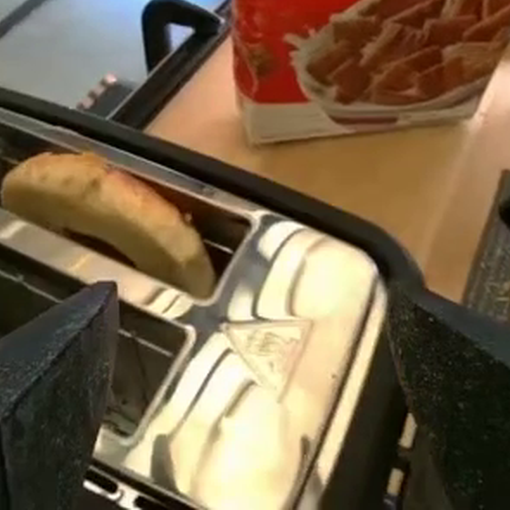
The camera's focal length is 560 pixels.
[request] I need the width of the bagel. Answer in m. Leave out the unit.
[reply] 0.025
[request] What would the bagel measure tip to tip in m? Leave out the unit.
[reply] 0.078
